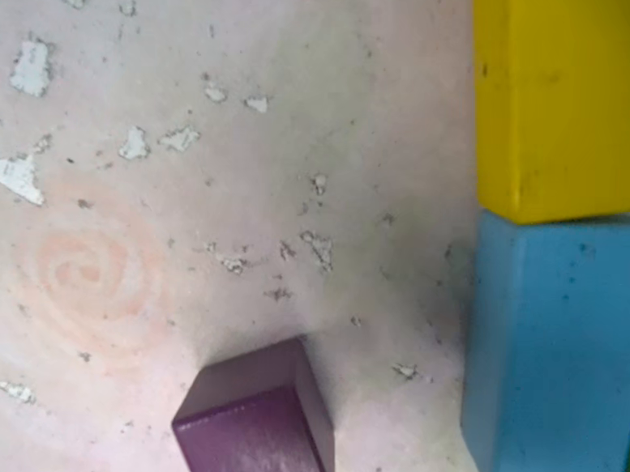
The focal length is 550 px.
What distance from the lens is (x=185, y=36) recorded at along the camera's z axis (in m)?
0.127

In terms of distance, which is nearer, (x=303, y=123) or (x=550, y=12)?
(x=550, y=12)

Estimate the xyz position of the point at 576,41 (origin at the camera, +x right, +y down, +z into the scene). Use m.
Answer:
(0.045, -0.031, 0.101)

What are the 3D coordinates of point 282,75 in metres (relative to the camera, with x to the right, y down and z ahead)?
(-0.008, -0.033, 0.129)

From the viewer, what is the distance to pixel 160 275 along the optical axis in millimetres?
137

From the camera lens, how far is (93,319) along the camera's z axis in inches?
5.45

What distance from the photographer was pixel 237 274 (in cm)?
13.7

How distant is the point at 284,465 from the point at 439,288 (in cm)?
5.6

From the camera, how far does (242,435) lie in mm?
114

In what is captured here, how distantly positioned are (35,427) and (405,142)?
0.122 meters

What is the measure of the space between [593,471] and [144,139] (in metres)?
0.122

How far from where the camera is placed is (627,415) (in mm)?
114

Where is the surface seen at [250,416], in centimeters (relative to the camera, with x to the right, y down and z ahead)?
(-1.4, 3.6, 11.3)

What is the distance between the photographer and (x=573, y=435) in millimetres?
114

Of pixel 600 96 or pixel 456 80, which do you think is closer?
pixel 600 96

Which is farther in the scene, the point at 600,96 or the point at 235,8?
the point at 235,8

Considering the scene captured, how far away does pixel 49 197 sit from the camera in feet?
0.436

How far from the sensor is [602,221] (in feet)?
0.362

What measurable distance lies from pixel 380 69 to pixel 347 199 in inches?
1.10

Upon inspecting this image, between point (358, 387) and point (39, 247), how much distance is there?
89mm

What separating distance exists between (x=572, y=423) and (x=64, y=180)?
12.6 centimetres
